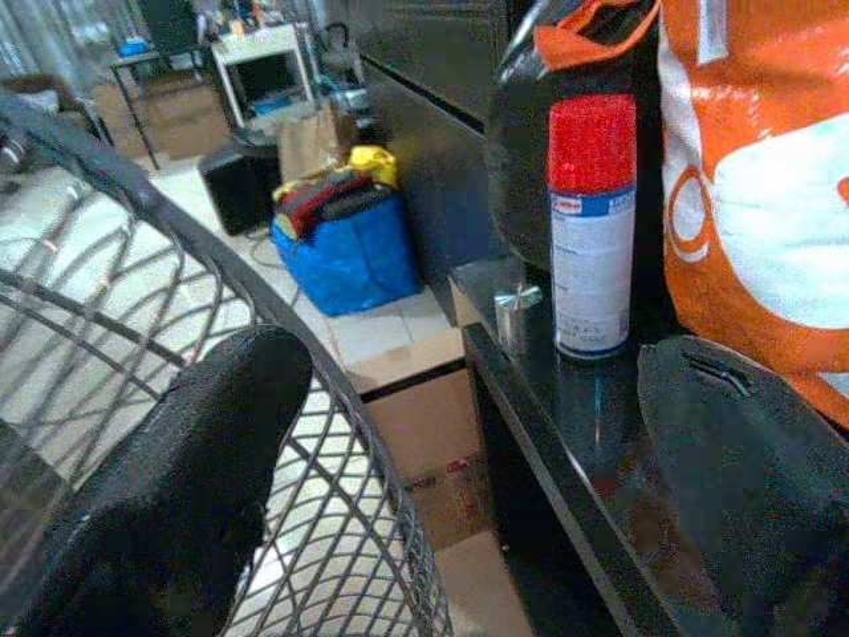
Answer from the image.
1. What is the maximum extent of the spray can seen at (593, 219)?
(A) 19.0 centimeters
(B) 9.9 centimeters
A
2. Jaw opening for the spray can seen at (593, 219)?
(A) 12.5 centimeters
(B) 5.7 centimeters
B
